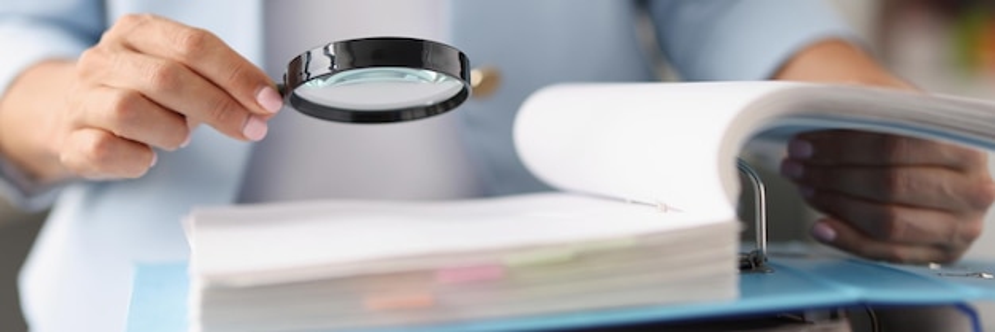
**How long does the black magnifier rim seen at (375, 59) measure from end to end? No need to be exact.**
around 0.08 m

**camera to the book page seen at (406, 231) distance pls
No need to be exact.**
around 0.70 m

